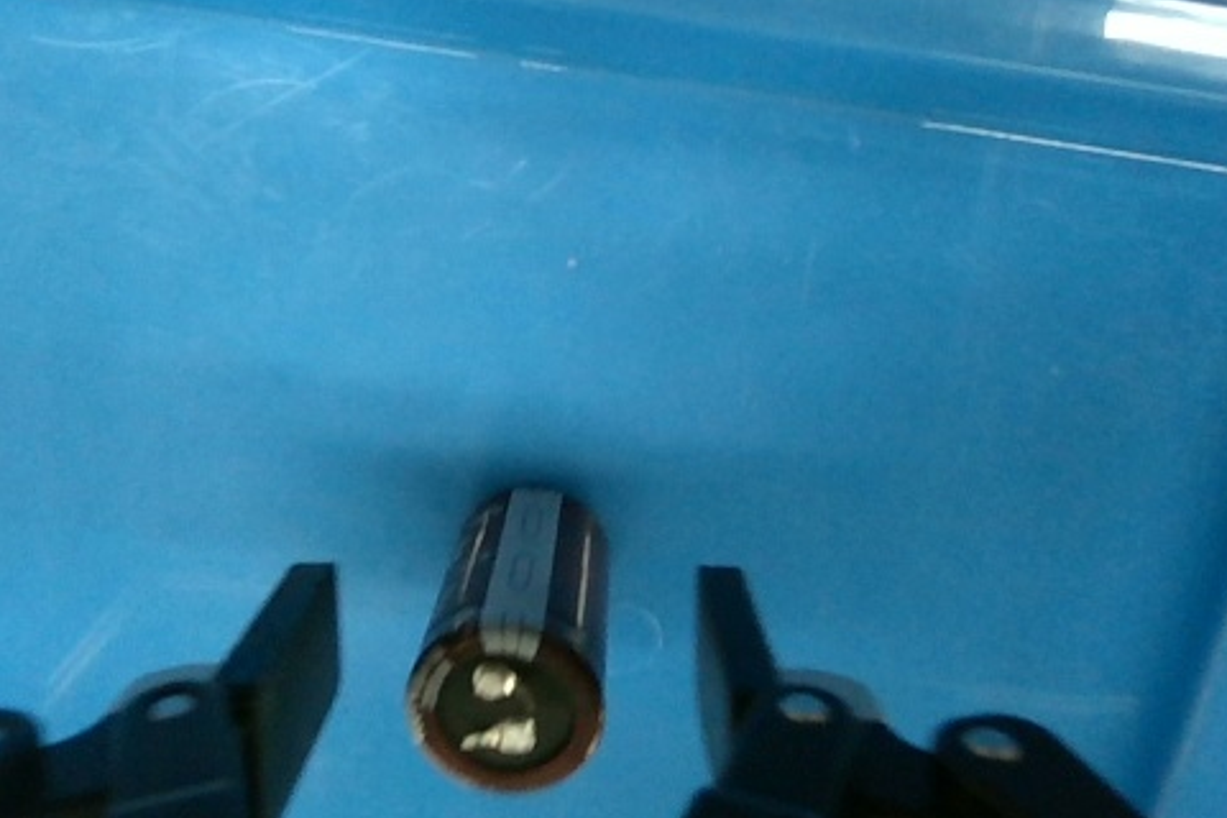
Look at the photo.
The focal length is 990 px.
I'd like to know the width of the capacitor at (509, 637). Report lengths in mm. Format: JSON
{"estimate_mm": 27}

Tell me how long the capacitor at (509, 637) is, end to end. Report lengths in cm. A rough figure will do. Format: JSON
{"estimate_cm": 5}

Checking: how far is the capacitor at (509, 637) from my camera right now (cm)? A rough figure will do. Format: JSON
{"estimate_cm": 14}

